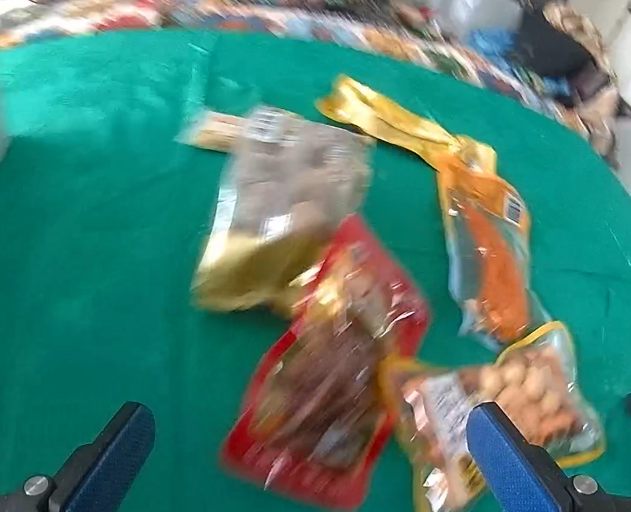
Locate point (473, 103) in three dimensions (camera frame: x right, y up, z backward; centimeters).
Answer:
(21.3, 21.2, -44.6)

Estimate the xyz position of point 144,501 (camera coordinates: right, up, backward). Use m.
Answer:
(-0.069, -0.096, -0.112)

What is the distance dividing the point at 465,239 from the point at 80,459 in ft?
0.808

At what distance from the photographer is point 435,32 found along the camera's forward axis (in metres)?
0.933

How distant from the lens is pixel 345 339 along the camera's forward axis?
0.496ft

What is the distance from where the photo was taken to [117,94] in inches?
10.48

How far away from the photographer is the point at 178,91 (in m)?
0.284

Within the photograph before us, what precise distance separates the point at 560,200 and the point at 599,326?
0.168m

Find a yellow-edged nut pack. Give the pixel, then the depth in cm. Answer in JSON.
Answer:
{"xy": [514, 401], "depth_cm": 15.1}

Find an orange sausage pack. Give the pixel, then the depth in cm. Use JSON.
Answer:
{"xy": [491, 244], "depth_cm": 23.7}

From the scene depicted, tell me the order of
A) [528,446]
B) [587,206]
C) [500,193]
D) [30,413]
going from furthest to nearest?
[587,206] > [500,193] > [30,413] > [528,446]

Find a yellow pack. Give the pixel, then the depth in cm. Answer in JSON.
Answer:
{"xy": [381, 116], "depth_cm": 29.8}

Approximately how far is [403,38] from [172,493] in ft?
3.324

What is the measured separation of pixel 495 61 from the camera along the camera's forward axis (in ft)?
3.333

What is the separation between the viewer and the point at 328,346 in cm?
14.8

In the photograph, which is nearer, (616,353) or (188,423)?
(188,423)

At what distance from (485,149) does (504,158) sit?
67 millimetres

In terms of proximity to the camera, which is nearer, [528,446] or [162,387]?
[528,446]

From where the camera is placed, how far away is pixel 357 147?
0.198 metres

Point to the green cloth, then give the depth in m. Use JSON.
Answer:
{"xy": [75, 258], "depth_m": 0.169}

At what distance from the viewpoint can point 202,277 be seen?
0.160 metres

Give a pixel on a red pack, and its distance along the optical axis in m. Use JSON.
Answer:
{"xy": [334, 365], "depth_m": 0.147}
